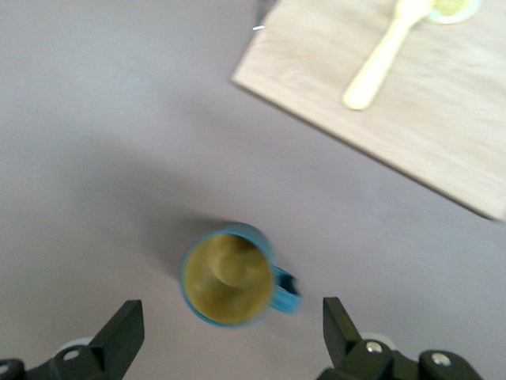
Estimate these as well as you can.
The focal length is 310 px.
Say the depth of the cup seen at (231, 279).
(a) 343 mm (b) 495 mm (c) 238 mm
(a)
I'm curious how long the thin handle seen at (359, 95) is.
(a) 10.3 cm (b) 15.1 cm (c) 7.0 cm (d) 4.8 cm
(a)
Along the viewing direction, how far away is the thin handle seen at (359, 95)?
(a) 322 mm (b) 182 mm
(a)
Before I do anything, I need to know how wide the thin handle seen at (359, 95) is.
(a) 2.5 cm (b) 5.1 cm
(a)
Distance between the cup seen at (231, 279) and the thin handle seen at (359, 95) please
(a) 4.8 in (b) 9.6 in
(b)
